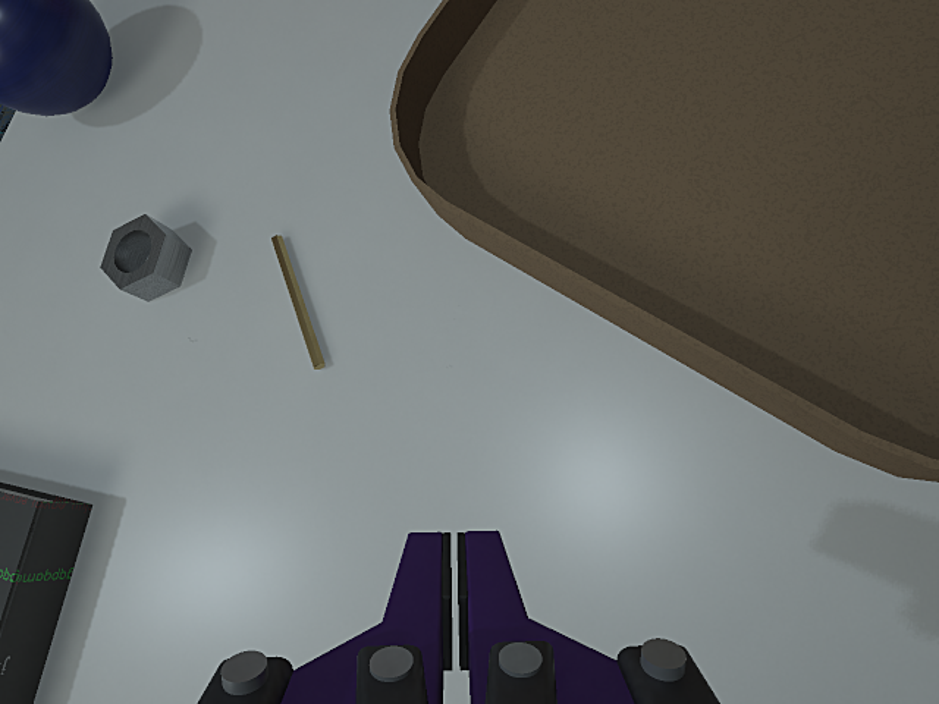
To be in line with the nut, the fingertips should slide 11.8 cm to the left.
The jaws are nearer to one of the ball and the driver bit, namely the driver bit.
In the wrist camera image, pointing straight at the nut requires the gripper to move up.
The point at (346, 179) sits 16.3 cm from the gripper's fingertips.
Relative to the gripper's fingertips, the point at (593, 192) is positioned 4.3 cm to the right, 5.5 cm up and 10.9 cm forward.
